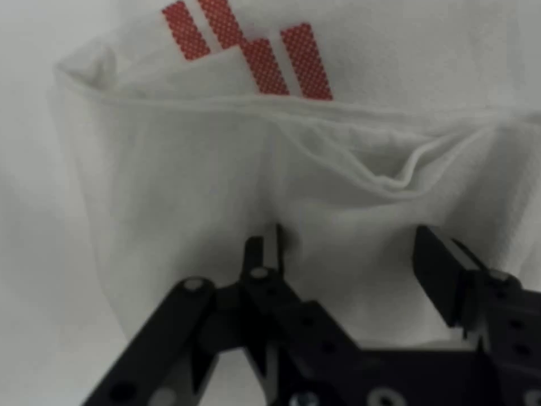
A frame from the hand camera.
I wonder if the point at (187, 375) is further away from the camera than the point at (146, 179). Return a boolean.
False
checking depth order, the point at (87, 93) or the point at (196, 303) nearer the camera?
The point at (196, 303)
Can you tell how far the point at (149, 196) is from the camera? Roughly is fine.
17 centimeters
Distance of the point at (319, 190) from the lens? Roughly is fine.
16 centimeters
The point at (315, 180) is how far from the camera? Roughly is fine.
16 centimeters
